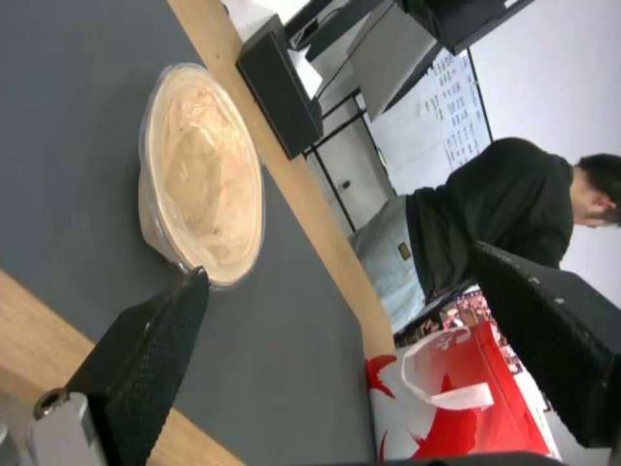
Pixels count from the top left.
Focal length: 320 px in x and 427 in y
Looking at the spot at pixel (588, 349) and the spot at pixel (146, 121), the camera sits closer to the spot at pixel (588, 349).
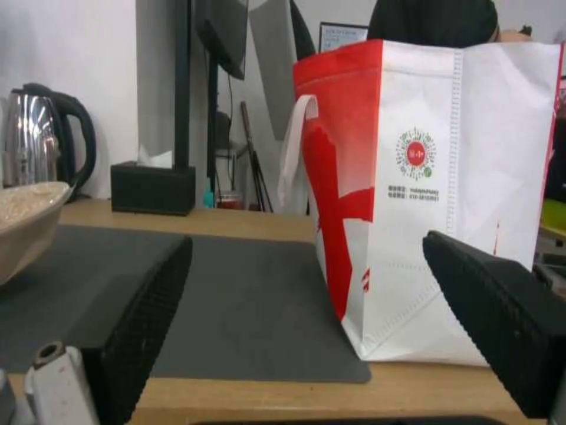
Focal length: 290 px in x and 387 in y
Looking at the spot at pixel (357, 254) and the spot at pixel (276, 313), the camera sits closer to the spot at pixel (357, 254).
